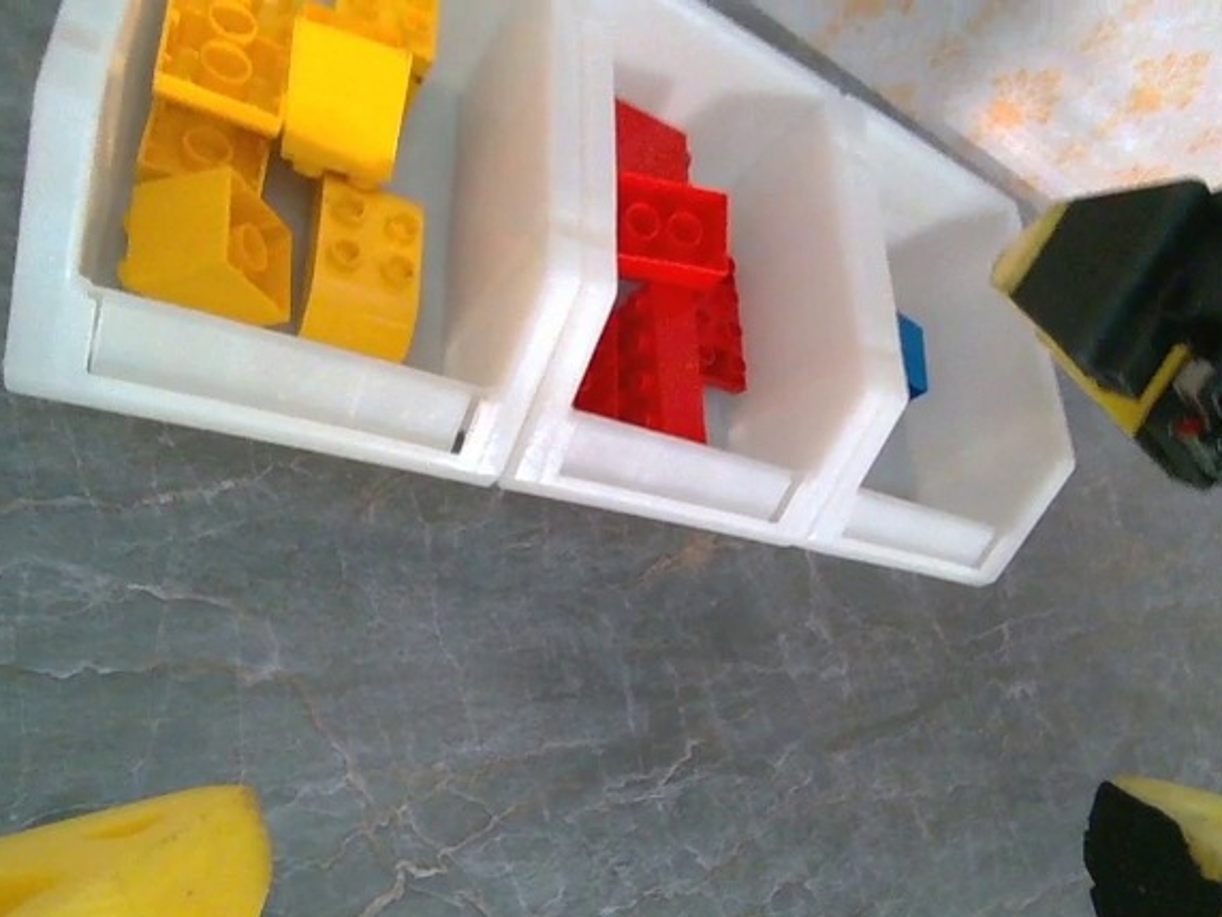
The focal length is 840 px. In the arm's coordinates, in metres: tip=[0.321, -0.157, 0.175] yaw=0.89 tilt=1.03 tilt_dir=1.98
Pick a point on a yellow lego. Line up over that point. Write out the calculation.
Yellow lego: at (208, 244)
Spot straight below the gripper: (291, 855)
Offset right in the picture ≈ -0.054 m
Offset up in the picture ≈ 0.147 m
Picture right, in the arm's axes = (cos(yaw), sin(yaw)) = (cos(0.89), sin(0.89)) = (0.629, 0.777)
Picture up, in the arm's axes = (-sin(yaw), cos(yaw)) = (-0.777, 0.629)
Move = offset right · picture right + offset up · picture up = -0.054 · (0.629, 0.777) + 0.147 · (-0.777, 0.629) = (-0.148, 0.051) m
Goal = tip + move = (0.321, -0.157) + (-0.148, 0.051) = (0.173, -0.106) m
Length of the move = √((-0.148)² + 0.051²) = 0.157 m
Lined up to begin with (within 0.02 m)? 0.157 ≥ 0.02, so no
